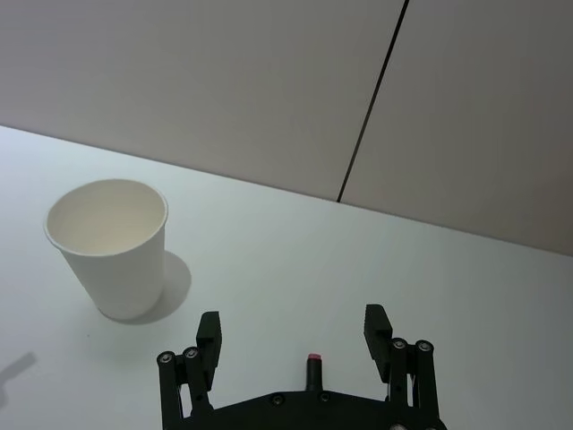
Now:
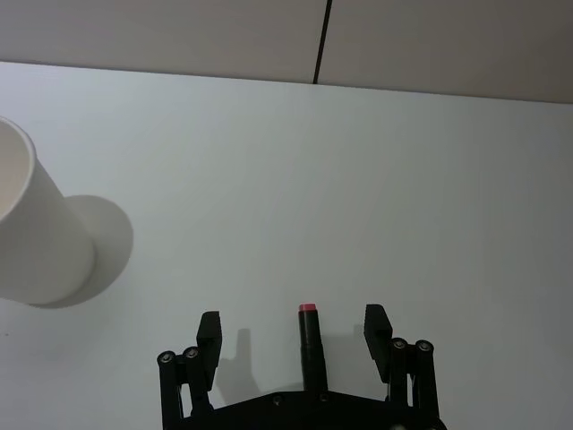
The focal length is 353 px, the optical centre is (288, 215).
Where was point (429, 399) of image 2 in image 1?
on the gripper
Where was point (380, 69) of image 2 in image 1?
[388, 199]
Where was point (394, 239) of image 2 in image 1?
hidden
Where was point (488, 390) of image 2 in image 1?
out of view
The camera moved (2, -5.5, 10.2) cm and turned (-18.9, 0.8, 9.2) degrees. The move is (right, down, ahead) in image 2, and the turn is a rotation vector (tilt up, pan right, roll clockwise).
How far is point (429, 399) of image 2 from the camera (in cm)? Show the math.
Match in image 1: it moves with the camera, so can't triangulate
Depth by eye ≈ 13.1 cm
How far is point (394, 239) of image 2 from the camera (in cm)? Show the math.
Match in image 1: hidden, so can't triangulate
Depth by eye ≈ 32.7 cm
